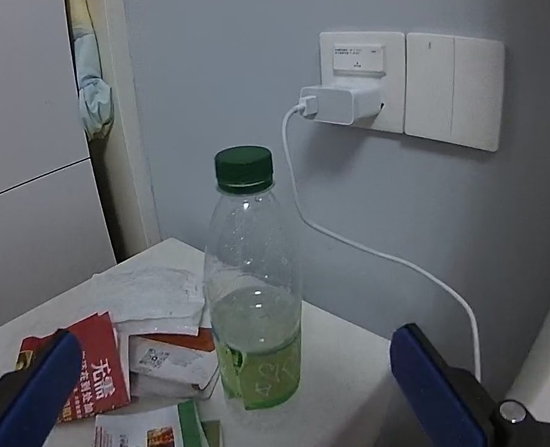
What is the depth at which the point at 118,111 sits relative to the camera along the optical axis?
52.4cm

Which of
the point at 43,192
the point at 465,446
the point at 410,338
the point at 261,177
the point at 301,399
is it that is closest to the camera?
the point at 465,446

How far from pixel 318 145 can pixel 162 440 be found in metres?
0.301

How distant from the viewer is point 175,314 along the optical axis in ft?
1.223

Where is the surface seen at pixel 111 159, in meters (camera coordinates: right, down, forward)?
(-0.266, -0.105, 0.579)

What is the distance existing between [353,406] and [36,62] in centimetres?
57.2

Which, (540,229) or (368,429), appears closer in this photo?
(540,229)

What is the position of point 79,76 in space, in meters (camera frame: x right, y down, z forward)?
(-0.288, -0.224, 0.490)

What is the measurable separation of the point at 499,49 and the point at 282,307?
0.792 feet

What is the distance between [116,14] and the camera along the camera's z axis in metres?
0.461

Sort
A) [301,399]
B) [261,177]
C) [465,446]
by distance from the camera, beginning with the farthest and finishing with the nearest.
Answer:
[301,399], [261,177], [465,446]

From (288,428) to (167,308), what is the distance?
179 millimetres

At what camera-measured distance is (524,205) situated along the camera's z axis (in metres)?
0.260

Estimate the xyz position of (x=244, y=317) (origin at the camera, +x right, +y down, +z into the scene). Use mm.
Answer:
(-17, 55, 219)

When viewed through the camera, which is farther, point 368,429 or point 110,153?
point 110,153

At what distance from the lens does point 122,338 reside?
0.345 m

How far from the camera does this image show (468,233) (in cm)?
30.1

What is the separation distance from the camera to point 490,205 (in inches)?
11.00

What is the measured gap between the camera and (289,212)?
16.72 inches

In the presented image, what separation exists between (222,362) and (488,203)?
240 millimetres

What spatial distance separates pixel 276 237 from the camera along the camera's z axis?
0.212 metres

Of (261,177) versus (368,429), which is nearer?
(261,177)

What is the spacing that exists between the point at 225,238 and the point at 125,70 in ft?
1.391
